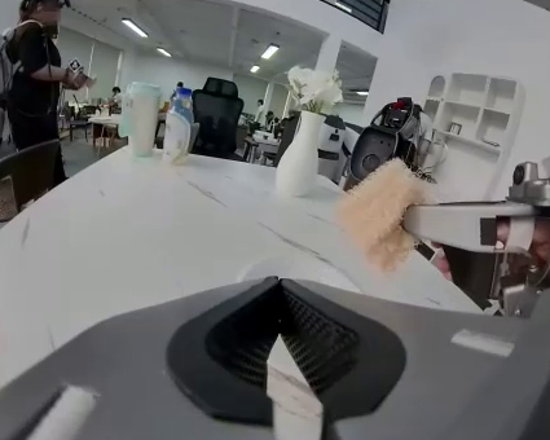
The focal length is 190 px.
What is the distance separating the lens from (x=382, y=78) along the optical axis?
2329mm

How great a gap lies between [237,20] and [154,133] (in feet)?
12.041

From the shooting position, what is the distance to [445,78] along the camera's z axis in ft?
4.440

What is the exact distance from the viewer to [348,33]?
6.859 ft

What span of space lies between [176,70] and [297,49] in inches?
132.00

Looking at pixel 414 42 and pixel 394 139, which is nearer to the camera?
pixel 394 139

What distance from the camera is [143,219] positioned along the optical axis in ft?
0.836

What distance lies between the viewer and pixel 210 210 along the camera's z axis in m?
0.327

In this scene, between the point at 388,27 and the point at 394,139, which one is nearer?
the point at 394,139

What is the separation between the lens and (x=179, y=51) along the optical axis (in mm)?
3730

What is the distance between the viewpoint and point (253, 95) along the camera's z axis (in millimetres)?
4565

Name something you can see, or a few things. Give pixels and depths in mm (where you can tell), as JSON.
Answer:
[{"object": "person", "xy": [33, 70]}, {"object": "plate", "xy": [295, 275]}, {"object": "cup", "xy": [143, 121], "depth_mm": 391}, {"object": "bottle", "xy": [177, 127], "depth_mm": 406}, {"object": "sponge", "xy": [385, 212], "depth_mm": 157}]

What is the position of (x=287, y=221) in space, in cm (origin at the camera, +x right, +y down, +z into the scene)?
(2.4, 0.4, 36.2)

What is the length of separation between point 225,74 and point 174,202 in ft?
19.514

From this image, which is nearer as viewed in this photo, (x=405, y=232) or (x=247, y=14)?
(x=405, y=232)

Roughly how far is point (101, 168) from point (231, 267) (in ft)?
1.242

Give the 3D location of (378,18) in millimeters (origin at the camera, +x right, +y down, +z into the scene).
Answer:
(1917, -3510, 2092)

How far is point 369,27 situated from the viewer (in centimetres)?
206.6
